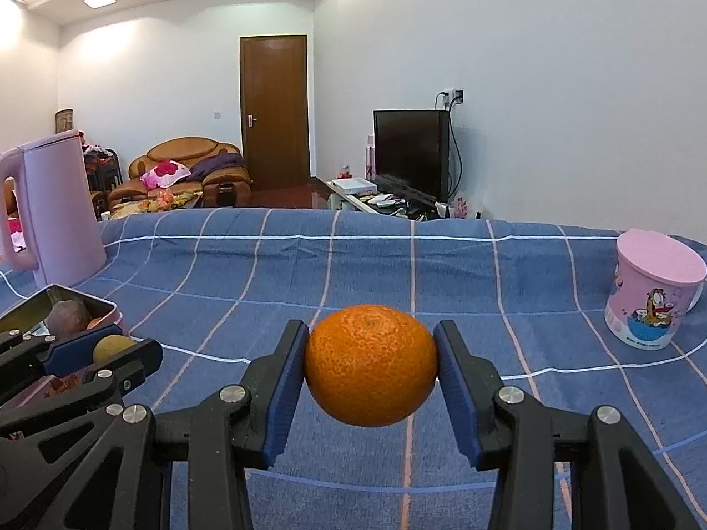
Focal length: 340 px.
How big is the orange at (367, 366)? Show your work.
True span ≈ 4.2 cm
Edge pixels: (304, 366), (437, 366)
Span in the image = 437 − 304 = 133 px
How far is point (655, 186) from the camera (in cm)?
72.1
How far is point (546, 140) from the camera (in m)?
1.11
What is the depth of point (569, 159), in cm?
102.9
